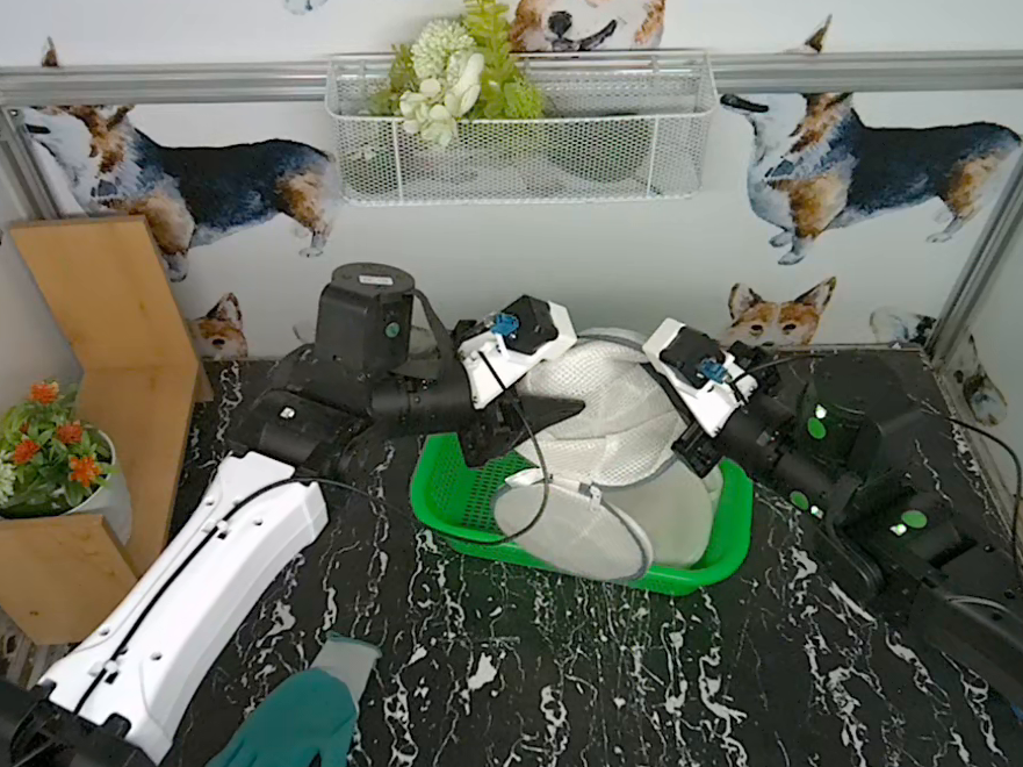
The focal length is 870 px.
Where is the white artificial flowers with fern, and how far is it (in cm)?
(451, 73), 80.7 cm
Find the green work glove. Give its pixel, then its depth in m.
(300, 716), 0.911 m
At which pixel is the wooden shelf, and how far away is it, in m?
(114, 301), 1.050 m
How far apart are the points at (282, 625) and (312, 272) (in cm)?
46.8
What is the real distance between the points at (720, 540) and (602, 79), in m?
0.53
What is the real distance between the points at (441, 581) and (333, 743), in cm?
21.8
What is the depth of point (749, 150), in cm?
104.5
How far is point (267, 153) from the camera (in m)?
1.03
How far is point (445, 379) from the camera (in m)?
0.64
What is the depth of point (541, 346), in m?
0.61
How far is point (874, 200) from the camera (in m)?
1.11
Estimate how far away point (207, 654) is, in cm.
48.6
